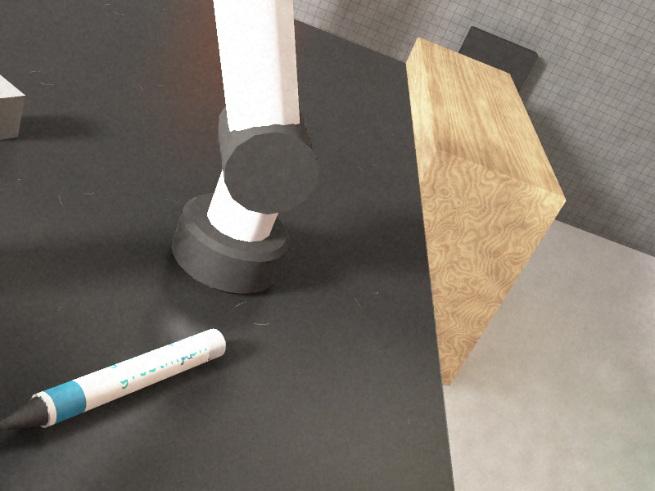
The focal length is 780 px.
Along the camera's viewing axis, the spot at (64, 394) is 38 cm out.
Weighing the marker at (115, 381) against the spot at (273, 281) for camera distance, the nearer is the marker at (115, 381).
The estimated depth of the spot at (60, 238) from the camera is 50 cm.
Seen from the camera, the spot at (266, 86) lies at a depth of 45 cm.
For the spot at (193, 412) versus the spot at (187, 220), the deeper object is the spot at (187, 220).
